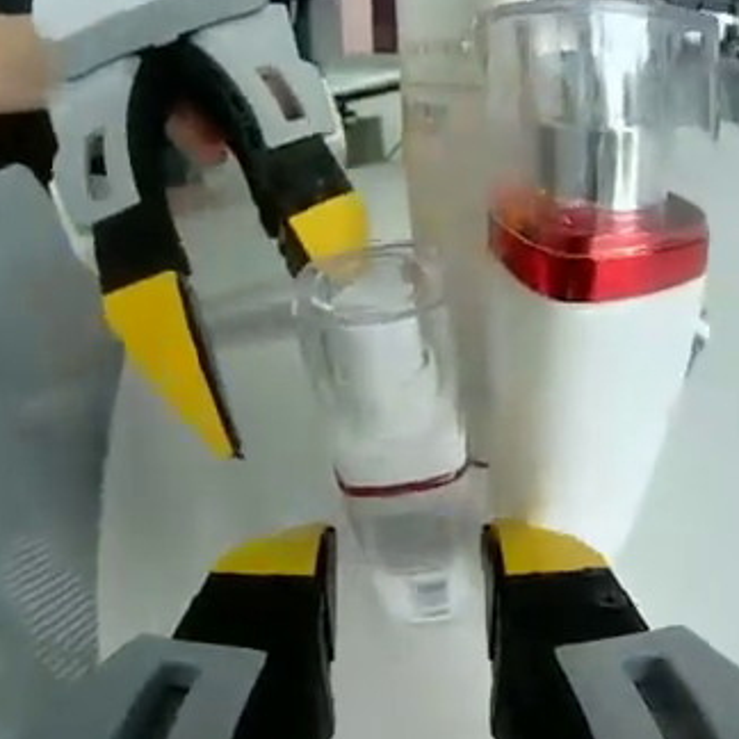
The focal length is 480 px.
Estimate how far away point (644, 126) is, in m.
0.069
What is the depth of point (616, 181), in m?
0.072
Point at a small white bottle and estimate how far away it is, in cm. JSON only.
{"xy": [375, 325], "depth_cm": 7.9}
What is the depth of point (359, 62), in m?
0.755
